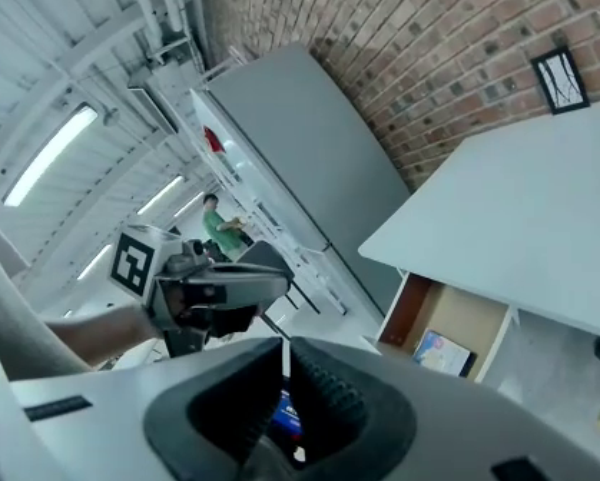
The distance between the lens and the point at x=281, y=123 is 825 millimetres.
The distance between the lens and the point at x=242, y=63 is 1248 millimetres.
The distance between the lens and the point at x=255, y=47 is 1156 millimetres.
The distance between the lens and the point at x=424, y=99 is 677 millimetres.
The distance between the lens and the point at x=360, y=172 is 939 millimetres.
